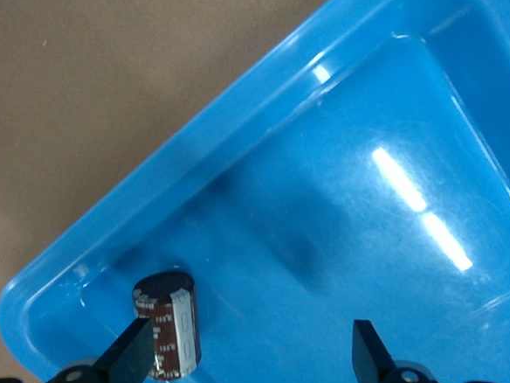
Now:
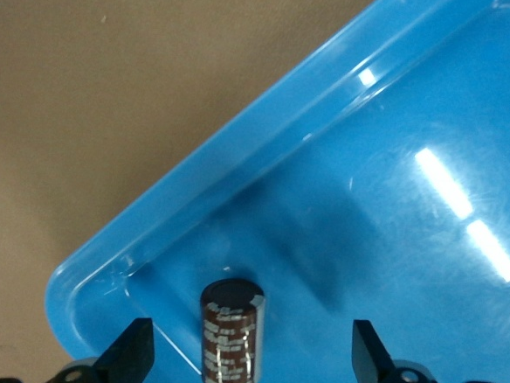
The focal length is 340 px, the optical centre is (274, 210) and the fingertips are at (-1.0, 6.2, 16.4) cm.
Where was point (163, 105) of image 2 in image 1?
[108, 123]
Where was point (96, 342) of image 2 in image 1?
[51, 353]
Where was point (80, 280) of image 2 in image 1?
[33, 293]
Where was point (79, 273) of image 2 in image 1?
[31, 286]
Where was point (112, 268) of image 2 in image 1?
[65, 280]
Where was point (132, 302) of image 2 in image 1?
[88, 312]
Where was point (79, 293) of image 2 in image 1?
[31, 306]
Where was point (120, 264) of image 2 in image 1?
[73, 275]
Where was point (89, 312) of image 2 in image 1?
[43, 324]
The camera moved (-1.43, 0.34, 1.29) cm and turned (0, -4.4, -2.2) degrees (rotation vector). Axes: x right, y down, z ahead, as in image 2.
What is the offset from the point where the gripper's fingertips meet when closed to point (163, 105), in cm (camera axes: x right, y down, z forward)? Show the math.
Same point in image 1: (108, 123)
Lens distortion: small
Corrected for the turn = (108, 123) rotated by (0, 4.4, 2.2) degrees = (143, 120)
Shift in x = 143 − 163 = -20 px
Pixels from centre = 143 − 274 = -131 px
Depth = (focal length × move right − pixels from centre × move ahead) ÷ shift = (340 × (-1.43) − (-131) × 1.29) ÷ (-20) = (-486.2 − (-168.99)) ÷ (-20) = -317.21 ÷ (-20) = 15.9 cm
Right of the camera = (x − centre x) × depth ÷ focal length = (163 − 274) × 15.9 ÷ 340 = -5.2 cm
Down from the camera = (y − centre y) × depth ÷ focal length = (105 − 210) × 15.9 ÷ 340 = -4.9 cm
From the fingertips = (right, down, depth) − fingertips = (-5.2, -4.9, 15.9) − (-1.0, 6.2, 16.4) = (-4.2, -11.1, -0.5) cm
Between the fingers? no
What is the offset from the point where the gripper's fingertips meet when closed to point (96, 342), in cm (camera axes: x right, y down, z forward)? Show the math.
Same point in image 1: (51, 353)
Lens distortion: small, but the shift is too small to rely on once the turn is undone
Depth ≈ 16.3 cm
Right of the camera = (x − centre x) × depth ÷ focal length = (96 − 274) × 16.3 ÷ 340 = -8.5 cm
Down from the camera = (y − centre y) × depth ÷ focal length = (342 − 210) × 16.3 ÷ 340 = 6.3 cm
From the fingertips = (right, down, depth) − fingertips = (-8.5, 6.3, 16.3) − (-1.0, 6.2, 16.4) = (-7.5, 0.1, -0.1) cm
Between the fingers? no
